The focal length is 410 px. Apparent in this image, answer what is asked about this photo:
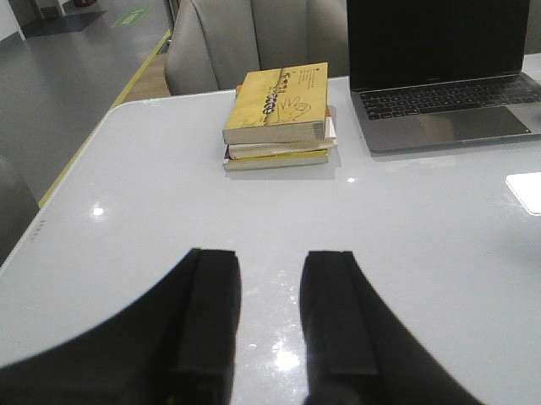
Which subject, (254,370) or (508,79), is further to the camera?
(508,79)

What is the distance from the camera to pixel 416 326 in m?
0.373

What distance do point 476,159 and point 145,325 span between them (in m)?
0.572

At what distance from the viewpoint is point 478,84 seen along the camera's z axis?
715 mm

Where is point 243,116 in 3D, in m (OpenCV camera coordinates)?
(-0.042, -0.100, 0.611)

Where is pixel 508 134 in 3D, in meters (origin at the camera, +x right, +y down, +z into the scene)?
(0.330, -0.068, 0.582)

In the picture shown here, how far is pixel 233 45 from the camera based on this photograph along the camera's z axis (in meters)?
1.066

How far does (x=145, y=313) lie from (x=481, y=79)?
0.783 meters

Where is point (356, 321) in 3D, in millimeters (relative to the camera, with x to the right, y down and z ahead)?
(17, 28, 83)

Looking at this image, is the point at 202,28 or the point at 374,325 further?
the point at 202,28

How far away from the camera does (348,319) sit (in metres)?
0.084

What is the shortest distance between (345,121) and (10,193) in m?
0.576

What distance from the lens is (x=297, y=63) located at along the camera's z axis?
1079mm

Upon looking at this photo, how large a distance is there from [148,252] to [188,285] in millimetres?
422

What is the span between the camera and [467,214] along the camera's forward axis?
0.478m

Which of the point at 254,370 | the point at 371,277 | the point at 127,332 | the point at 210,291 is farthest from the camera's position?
the point at 371,277

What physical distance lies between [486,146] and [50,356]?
0.620 metres

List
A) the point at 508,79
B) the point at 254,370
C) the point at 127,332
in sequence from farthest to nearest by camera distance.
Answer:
the point at 508,79, the point at 254,370, the point at 127,332

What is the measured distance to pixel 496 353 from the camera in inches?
13.55

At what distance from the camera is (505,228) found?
45.4cm

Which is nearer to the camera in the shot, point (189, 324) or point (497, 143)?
point (189, 324)

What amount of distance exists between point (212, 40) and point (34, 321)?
2.624 ft

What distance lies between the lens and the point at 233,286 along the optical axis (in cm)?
9.9
